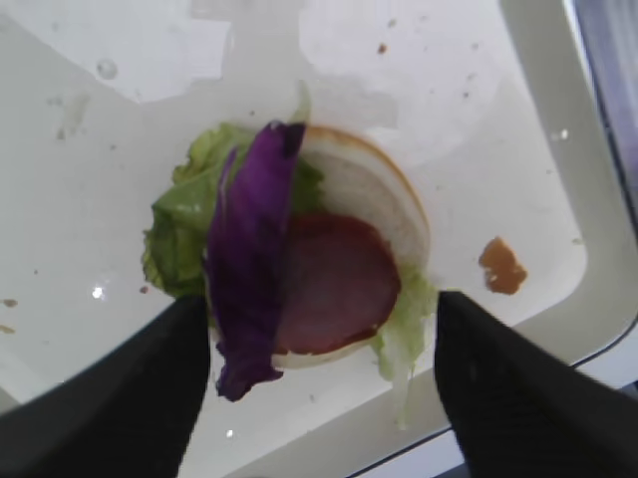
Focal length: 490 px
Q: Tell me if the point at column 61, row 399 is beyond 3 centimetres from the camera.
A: Yes
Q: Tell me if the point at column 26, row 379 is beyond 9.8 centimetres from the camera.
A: Yes
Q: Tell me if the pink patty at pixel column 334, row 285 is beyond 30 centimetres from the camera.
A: No
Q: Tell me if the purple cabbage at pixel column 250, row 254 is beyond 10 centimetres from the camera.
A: Yes
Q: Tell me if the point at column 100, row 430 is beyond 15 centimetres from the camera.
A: No
